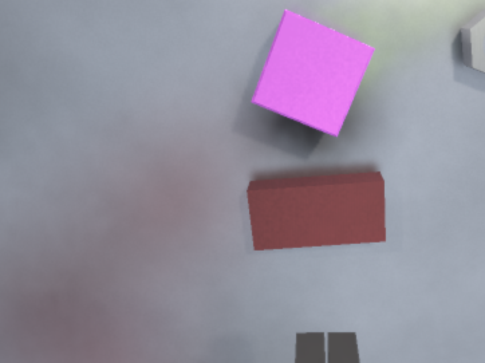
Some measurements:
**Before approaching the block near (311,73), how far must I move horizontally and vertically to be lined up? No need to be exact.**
Translate 4 mm left and 69 mm up.

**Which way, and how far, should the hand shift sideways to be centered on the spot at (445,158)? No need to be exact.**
My estimate is 57 mm right.

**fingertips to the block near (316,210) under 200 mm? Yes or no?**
yes

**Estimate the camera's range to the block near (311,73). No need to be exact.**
It's about 187 mm away.

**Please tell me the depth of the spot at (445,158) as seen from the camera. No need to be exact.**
About 235 mm from the camera.

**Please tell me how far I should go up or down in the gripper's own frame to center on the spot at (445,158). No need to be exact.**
It's 28 mm up.

